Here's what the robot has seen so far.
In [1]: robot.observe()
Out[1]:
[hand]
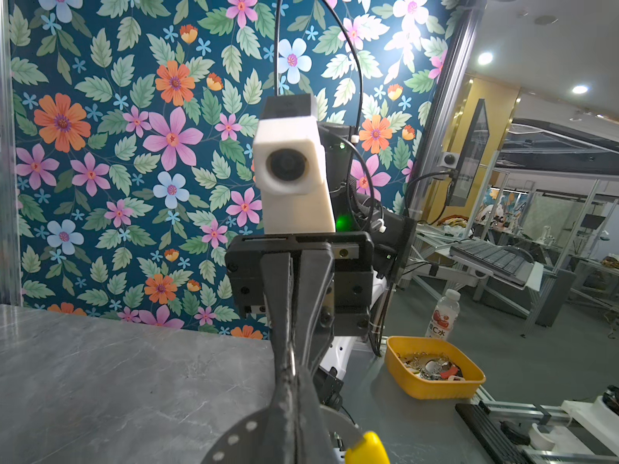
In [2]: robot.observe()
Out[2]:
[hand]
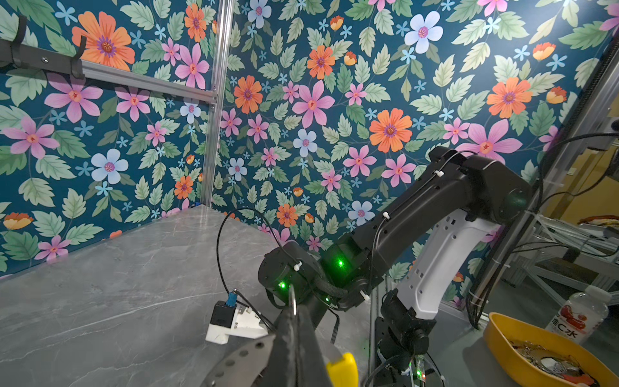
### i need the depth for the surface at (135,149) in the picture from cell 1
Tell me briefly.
Somewhere near 624 mm.

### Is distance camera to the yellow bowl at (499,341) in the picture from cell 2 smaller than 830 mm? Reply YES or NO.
YES

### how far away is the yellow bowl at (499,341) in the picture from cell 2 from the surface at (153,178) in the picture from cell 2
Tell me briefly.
Close to 1046 mm.

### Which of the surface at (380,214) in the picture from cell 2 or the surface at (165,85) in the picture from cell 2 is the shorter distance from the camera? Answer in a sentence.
The surface at (380,214) in the picture from cell 2 is nearer.

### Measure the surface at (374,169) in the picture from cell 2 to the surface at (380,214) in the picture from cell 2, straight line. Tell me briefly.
roughly 405 mm

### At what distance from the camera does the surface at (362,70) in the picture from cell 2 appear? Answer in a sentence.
It's roughly 648 mm from the lens.

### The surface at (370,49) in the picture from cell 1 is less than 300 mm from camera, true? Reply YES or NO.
NO

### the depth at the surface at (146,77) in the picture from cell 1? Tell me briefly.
Roughly 590 mm.

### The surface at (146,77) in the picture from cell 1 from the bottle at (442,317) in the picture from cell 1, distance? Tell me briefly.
~1044 mm

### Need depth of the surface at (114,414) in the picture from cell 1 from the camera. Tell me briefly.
442 mm, roughly.

